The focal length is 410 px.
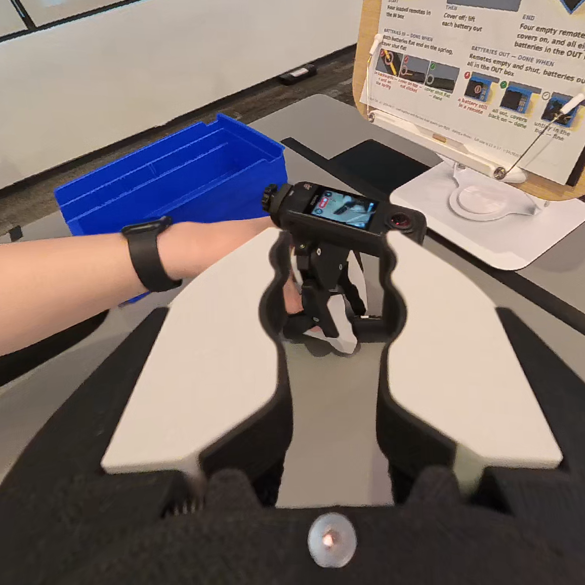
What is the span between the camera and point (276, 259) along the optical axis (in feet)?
0.378

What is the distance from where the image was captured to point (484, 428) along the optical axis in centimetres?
6.7

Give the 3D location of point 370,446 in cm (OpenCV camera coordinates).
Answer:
(7.2, 13.1, 36.4)

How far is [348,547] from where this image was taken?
5.4cm

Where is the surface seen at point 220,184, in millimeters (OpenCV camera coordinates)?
(-86, -143, 529)

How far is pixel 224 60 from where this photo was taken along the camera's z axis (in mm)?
2836

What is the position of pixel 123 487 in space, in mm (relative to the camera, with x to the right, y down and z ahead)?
(-24, 28, 66)

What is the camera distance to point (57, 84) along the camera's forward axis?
2.502m

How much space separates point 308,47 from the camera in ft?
10.001

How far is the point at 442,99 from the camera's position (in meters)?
0.393

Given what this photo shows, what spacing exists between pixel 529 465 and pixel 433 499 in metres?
0.017

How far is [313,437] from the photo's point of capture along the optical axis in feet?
1.261

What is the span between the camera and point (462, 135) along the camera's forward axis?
380 mm
